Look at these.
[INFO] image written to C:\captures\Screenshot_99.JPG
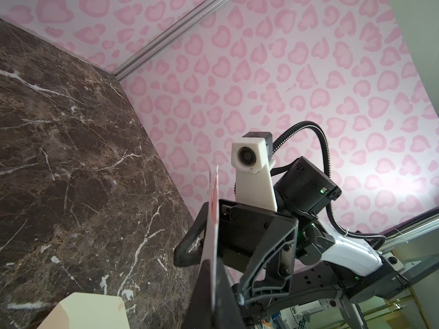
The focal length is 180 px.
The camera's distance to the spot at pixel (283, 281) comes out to 7 inches.
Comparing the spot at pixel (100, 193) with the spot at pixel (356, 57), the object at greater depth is the spot at pixel (356, 57).
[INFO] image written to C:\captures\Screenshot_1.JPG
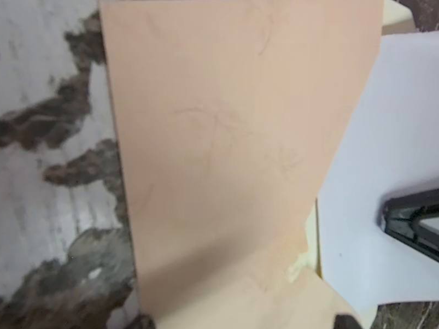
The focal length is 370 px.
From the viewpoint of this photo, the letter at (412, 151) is 6 inches away.
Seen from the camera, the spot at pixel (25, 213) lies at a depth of 3 inches.
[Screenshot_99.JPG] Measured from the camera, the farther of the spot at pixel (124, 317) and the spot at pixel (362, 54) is the spot at pixel (362, 54).
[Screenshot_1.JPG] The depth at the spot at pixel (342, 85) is 5 inches.
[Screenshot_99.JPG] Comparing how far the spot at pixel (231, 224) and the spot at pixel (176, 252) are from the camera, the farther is the spot at pixel (231, 224).
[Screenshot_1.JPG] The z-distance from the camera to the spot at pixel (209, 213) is 4 inches.
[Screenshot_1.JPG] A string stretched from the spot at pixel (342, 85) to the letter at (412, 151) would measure 2 inches.
